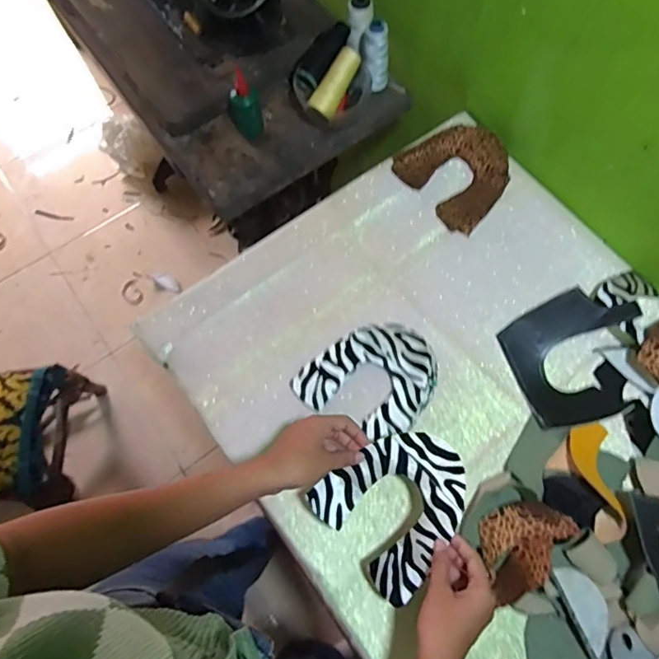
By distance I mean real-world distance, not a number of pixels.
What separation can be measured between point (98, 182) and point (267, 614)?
1.37 metres

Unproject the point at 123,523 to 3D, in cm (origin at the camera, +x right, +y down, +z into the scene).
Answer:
(-16.2, 15.3, 42.3)

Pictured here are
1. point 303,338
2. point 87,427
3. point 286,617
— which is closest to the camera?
point 303,338

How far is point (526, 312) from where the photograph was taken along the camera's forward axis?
0.71 meters

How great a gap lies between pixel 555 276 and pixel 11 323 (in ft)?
4.88

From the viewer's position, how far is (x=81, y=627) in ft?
0.80

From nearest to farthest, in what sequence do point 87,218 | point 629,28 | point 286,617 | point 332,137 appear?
point 629,28
point 332,137
point 286,617
point 87,218

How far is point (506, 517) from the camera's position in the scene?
0.60 meters

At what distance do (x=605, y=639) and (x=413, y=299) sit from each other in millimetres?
448

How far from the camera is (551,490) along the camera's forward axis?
0.61 meters

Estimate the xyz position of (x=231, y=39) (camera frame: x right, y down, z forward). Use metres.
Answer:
(-0.161, -0.476, 0.839)

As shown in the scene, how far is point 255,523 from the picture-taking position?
1279 mm

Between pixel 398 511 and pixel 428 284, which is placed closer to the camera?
pixel 398 511

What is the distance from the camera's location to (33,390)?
1112 millimetres

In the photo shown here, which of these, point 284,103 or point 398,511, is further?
point 284,103

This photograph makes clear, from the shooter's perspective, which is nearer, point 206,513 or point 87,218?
point 206,513

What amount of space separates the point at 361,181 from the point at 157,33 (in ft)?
1.46

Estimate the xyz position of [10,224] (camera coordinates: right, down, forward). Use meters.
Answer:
(-0.981, -0.326, 1.627)

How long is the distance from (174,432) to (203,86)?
0.96 m

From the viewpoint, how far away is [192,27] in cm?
86.7

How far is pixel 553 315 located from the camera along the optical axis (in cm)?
69.4

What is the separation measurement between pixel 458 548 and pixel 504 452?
0.15 meters

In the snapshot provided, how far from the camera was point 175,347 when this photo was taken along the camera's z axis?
0.71 meters
